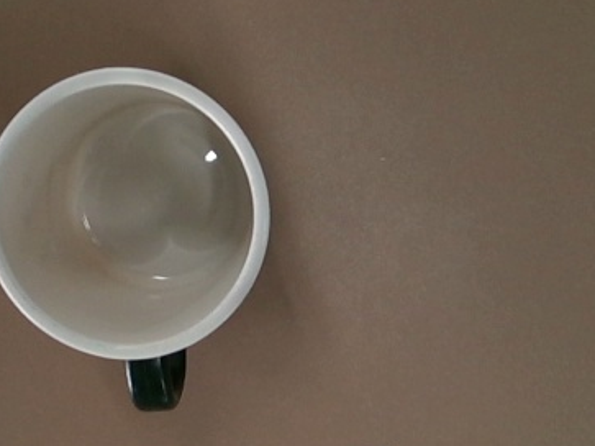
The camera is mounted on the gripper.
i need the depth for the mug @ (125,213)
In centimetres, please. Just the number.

29.3

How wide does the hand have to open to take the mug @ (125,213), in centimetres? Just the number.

10.2

